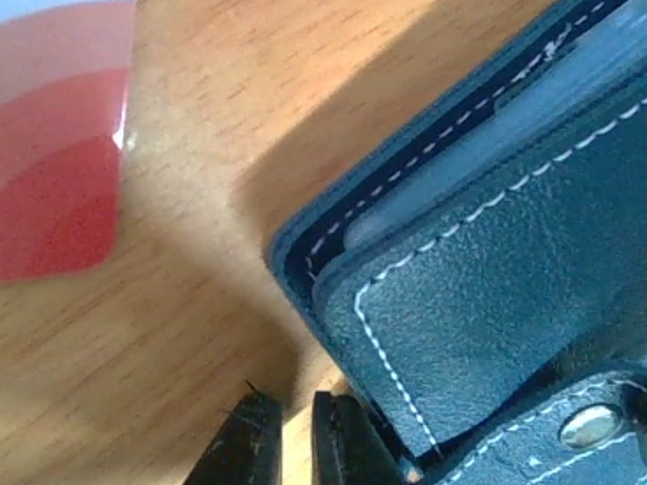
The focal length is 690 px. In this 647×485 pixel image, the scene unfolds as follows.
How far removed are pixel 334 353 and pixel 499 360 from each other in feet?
0.08

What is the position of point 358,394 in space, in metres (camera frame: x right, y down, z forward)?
(0.004, 0.018, 0.086)

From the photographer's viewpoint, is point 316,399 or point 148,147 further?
point 316,399

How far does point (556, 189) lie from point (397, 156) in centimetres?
1.8

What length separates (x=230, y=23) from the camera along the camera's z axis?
6.5cm

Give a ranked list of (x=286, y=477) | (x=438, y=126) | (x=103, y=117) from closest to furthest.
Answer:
(x=103, y=117), (x=438, y=126), (x=286, y=477)

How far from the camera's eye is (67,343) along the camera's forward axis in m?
0.07

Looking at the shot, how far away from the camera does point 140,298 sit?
0.249ft

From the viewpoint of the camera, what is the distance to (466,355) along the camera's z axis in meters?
0.09

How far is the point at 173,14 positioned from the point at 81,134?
0.045 feet

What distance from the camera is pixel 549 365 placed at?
0.10m

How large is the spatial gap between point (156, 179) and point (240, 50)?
0.61 inches

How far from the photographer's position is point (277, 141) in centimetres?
7.5

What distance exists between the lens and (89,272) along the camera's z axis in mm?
70

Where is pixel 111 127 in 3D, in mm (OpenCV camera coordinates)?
(-20, -11, 62)

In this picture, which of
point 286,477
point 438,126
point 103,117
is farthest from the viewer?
point 286,477

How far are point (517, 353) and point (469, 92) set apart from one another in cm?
3.4

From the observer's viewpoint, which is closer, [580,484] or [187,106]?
[187,106]

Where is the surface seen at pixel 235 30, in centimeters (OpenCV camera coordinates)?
(-0.9, -2.1, 6.6)

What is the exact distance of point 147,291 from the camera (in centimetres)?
7.6

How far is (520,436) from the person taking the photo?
0.328 ft
